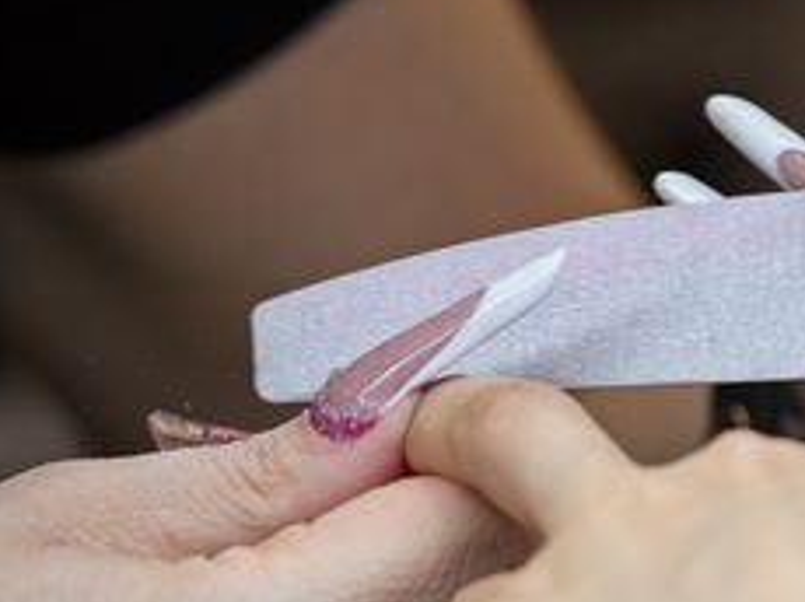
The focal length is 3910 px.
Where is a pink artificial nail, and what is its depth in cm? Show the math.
Position in the image: (425, 351)
Opposite edges: (313, 425), (561, 260)
Apparent size = sqrt((561 - 313)**2 + (425 - 260)**2) = 298 px
Actual size ~ 4.1 cm
Depth = focal length * actual size / apparent size = 3910 * 4.1 / 298 = 53.8 cm
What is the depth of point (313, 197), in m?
0.770
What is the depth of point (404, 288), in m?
0.544
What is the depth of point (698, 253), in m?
0.537
